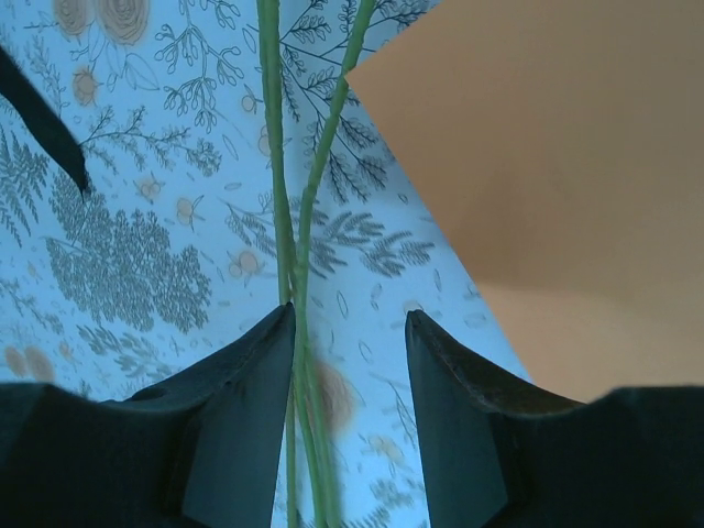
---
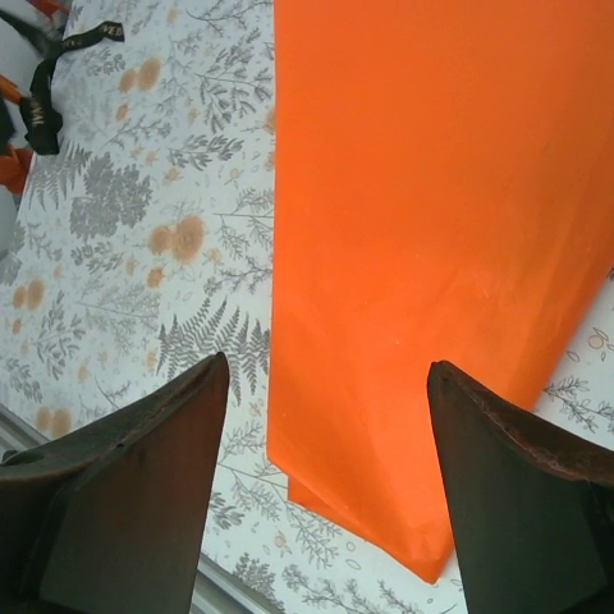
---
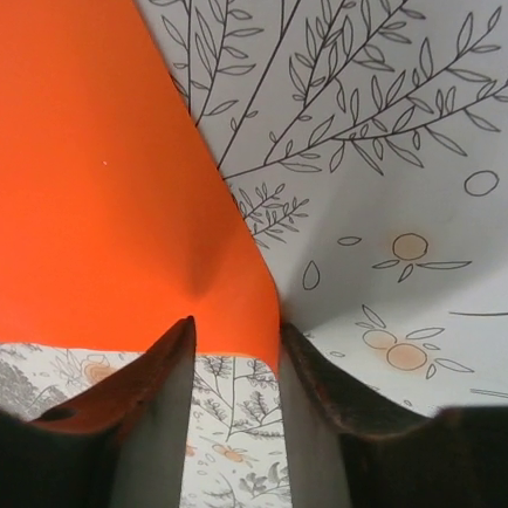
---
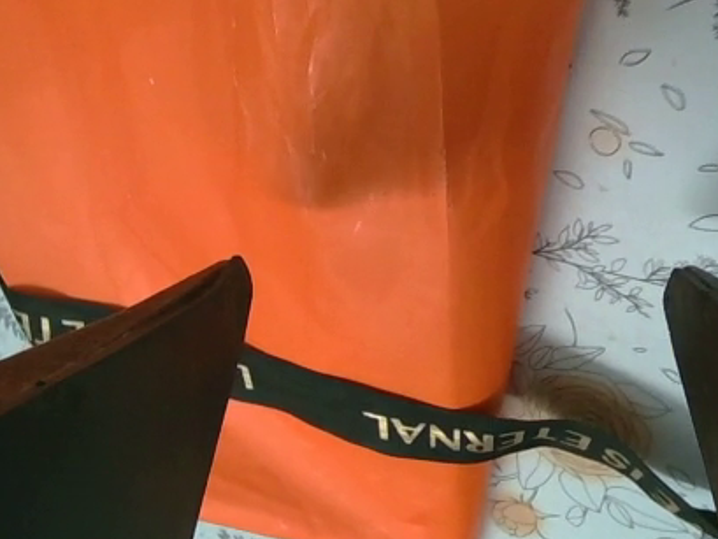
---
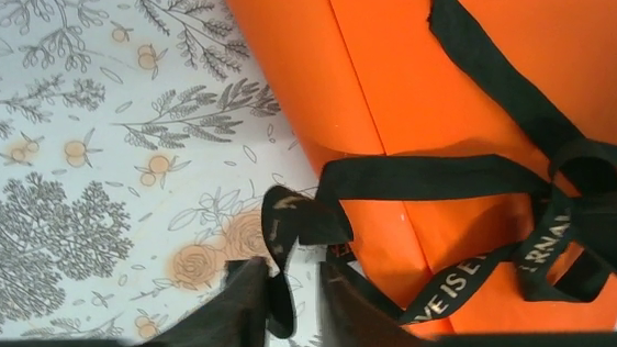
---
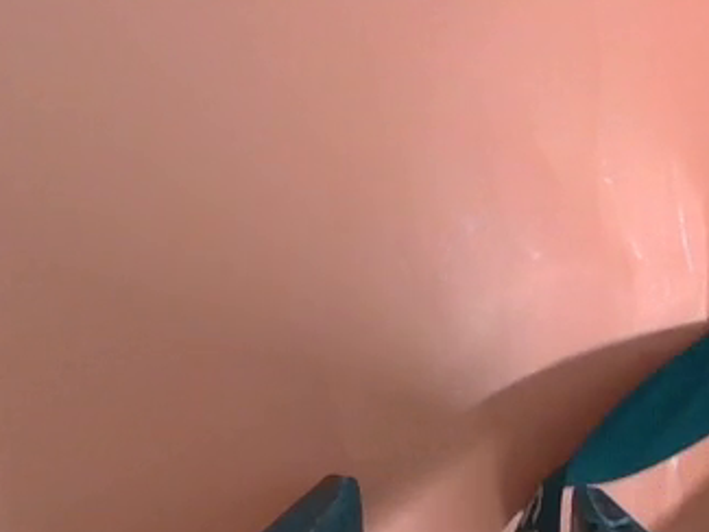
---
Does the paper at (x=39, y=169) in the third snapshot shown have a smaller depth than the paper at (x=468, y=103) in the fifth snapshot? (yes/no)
yes

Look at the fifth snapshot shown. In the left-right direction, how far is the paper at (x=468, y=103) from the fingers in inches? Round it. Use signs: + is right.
4

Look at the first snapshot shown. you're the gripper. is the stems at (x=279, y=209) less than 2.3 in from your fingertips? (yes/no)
no

